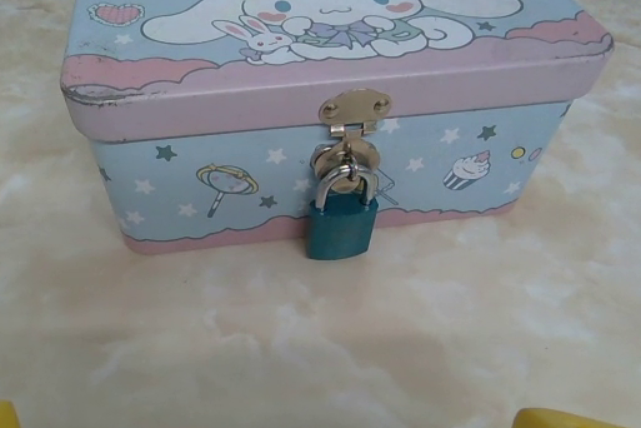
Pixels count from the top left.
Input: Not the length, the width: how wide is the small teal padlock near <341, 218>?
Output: 24 mm
